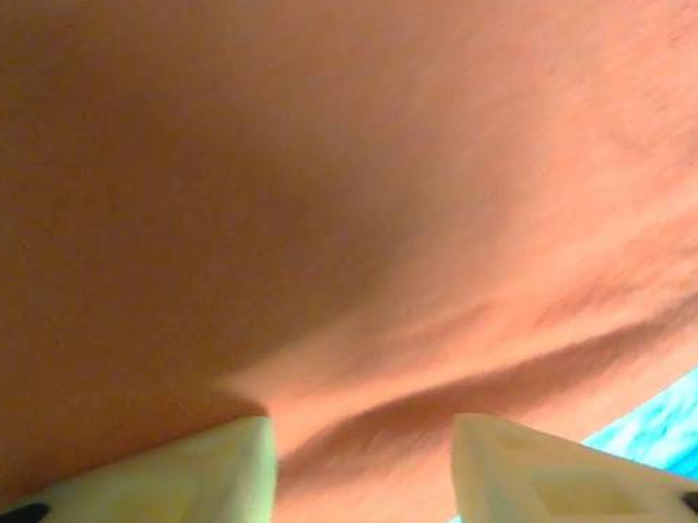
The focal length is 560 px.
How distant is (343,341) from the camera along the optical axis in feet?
0.29

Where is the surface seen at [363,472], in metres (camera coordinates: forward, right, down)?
(0.110, 0.003, 0.041)

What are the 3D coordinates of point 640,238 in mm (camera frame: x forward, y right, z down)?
(125, 66, -5)

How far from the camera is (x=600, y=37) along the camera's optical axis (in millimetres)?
86

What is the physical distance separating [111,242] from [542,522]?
0.06 metres

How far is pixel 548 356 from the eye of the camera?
0.417ft

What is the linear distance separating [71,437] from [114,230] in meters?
0.03

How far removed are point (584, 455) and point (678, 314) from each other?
0.10m

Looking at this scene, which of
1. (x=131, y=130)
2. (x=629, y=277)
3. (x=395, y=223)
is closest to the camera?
(x=131, y=130)

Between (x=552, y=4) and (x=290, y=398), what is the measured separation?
0.07 meters

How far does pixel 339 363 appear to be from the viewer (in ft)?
0.30

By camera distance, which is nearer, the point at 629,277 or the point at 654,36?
the point at 654,36

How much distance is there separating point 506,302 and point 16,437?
82 mm

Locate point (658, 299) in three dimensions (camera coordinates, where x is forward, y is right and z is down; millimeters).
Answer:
(143, 81, 10)

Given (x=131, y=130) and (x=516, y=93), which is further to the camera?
(x=516, y=93)

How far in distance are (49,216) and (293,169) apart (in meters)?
0.03

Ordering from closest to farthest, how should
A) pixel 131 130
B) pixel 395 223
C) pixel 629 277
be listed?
1. pixel 131 130
2. pixel 395 223
3. pixel 629 277

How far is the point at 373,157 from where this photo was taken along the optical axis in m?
0.07

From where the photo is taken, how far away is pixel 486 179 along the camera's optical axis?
88 mm

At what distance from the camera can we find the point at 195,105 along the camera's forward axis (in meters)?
0.06

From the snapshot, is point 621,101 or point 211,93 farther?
point 621,101

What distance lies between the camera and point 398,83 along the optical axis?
0.232 feet

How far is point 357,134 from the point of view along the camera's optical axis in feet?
0.23
